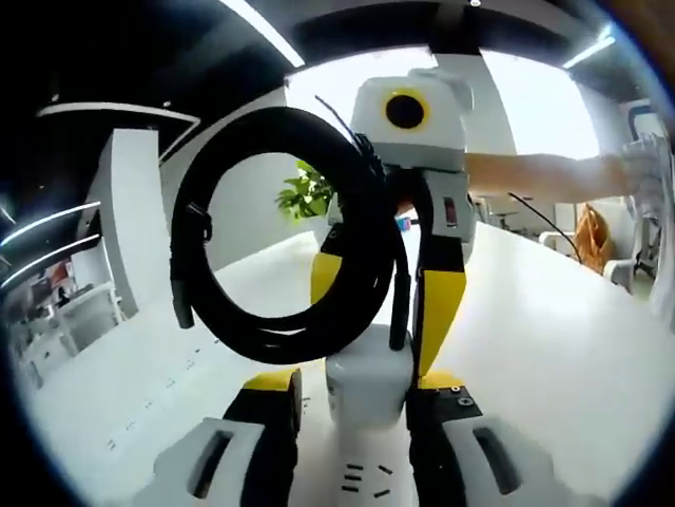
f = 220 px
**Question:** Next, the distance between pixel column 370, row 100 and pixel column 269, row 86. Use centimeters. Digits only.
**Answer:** 288.1

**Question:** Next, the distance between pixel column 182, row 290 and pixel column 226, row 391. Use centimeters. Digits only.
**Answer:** 16.3

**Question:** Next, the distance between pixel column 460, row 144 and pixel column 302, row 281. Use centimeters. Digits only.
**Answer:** 42.6

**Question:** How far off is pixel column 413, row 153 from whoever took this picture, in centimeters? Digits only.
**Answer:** 13.0

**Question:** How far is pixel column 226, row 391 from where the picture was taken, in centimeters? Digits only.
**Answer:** 17.3

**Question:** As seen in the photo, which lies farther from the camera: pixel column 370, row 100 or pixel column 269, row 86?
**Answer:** pixel column 269, row 86

